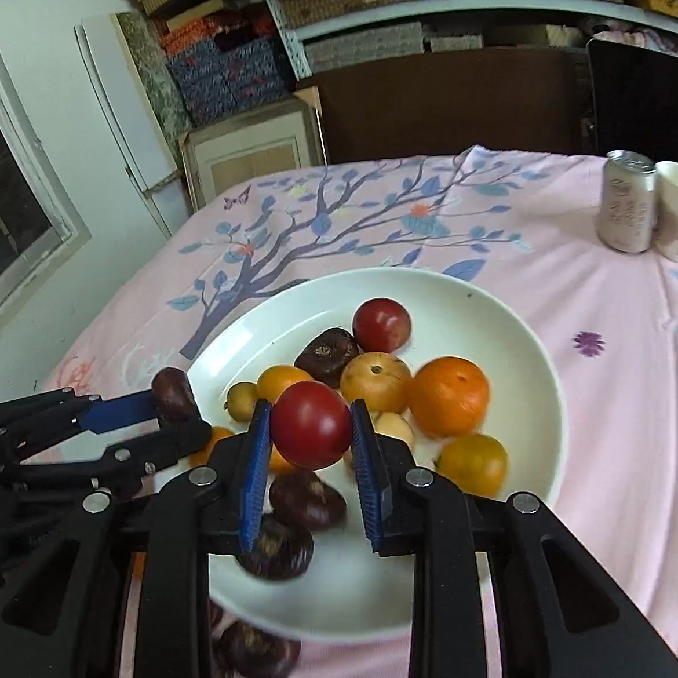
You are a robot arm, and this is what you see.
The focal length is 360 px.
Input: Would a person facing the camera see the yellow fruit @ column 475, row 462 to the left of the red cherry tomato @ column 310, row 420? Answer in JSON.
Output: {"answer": "yes"}
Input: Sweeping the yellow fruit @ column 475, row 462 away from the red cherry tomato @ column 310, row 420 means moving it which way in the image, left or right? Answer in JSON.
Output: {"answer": "right"}
